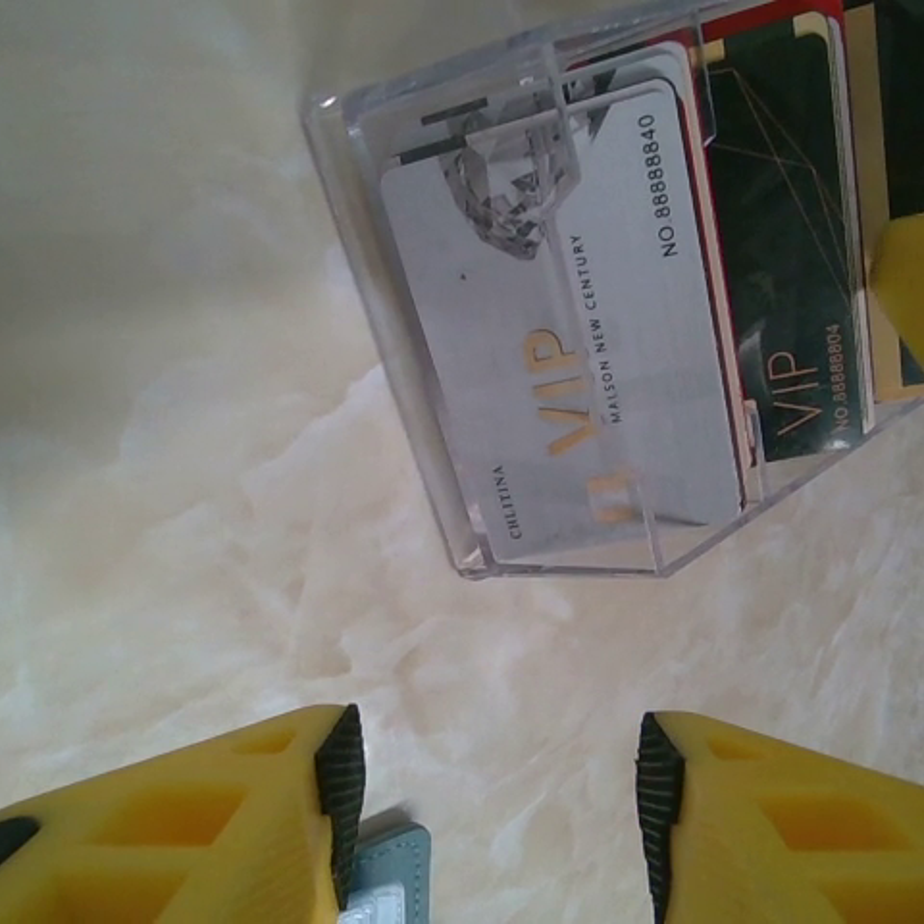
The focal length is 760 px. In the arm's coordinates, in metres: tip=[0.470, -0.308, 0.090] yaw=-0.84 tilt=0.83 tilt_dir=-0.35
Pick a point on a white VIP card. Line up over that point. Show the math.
White VIP card: pixel (549, 239)
Spot straight below the gripper: (246, 620)
Error right in the picture ≈ 0.044 m
Error up in the picture ≈ 0.072 m
Picture right, in the arm's axes = (cos(yaw), sin(yaw)) = (cos(-0.84), sin(-0.84)) = (0.667, -0.745)
Picture up, in the arm's axes = (-sin(yaw), cos(yaw)) = (0.745, 0.667)
Move = error right × picture right + error up × picture up = 0.044 × (0.667, -0.745) + 0.072 × (0.745, 0.667) = (0.083, 0.015) m
New position = tip + move = (0.470, -0.308) + (0.083, 0.015) = (0.553, -0.293) m
Length of the move = √(0.083² + 0.015²) = 0.084 m
Lined up already (within 0.02 m)? 0.084 ≥ 0.02, so no
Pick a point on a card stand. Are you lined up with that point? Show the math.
Card stand: pixel (574, 457)
Spot straight below the gripper: (246, 620)
Error right in the picture ≈ 0.059 m
Error up in the picture ≈ 0.030 m
Picture right, in the arm's axes = (cos(yaw), sin(yaw)) = (cos(-0.84), sin(-0.84)) = (0.667, -0.745)
Picture up, in the arm's axes = (-sin(yaw), cos(yaw)) = (0.745, 0.667)
Move = error right × picture right + error up × picture up = 0.059 × (0.667, -0.745) + 0.030 × (0.745, 0.667) = (0.062, -0.024) m
New position = tip + move = (0.470, -0.308) + (0.062, -0.024) = (0.532, -0.332) m
Length of the move = √(0.062² + (-0.024)²) = 0.066 m
Lined up (within 0.02 m)? 0.066 ≥ 0.02, so no
